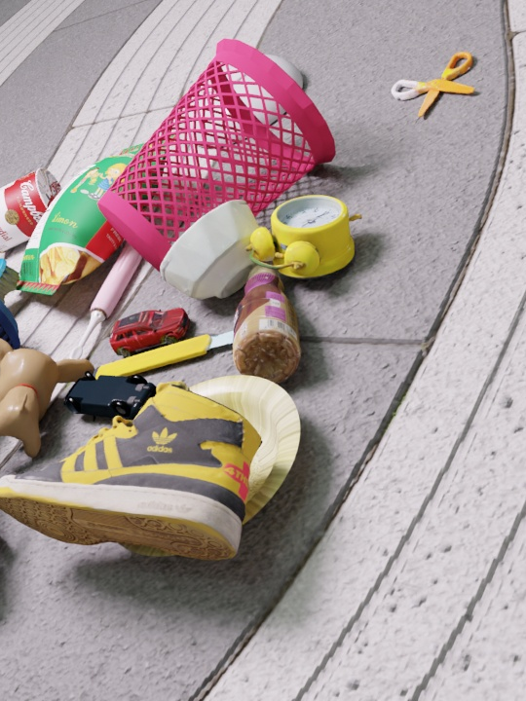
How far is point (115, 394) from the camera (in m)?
0.88
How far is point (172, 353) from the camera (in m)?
0.90
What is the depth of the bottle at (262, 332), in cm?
84.1
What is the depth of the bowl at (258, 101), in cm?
124.7
